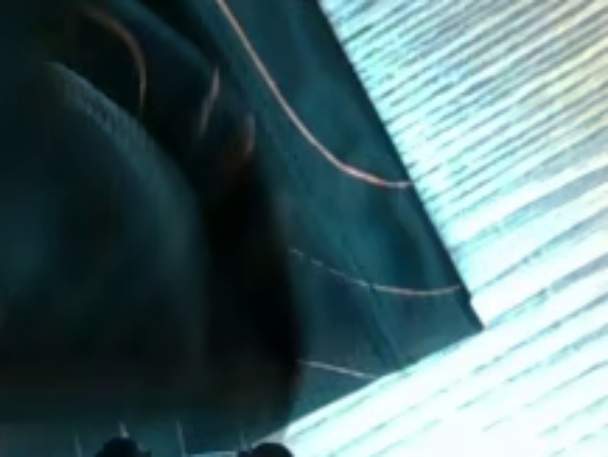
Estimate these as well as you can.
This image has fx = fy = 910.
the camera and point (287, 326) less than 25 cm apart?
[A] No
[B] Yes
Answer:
B
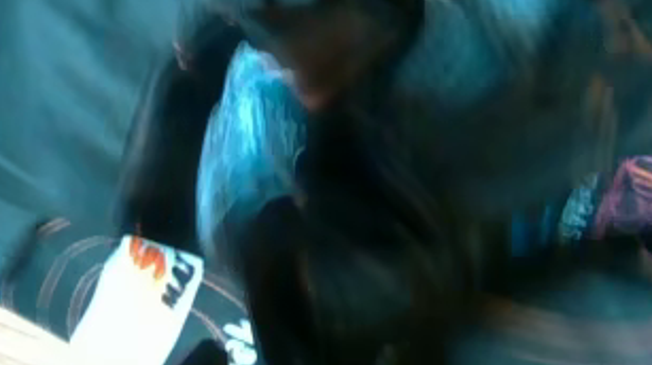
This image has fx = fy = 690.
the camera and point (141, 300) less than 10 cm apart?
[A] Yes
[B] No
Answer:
B
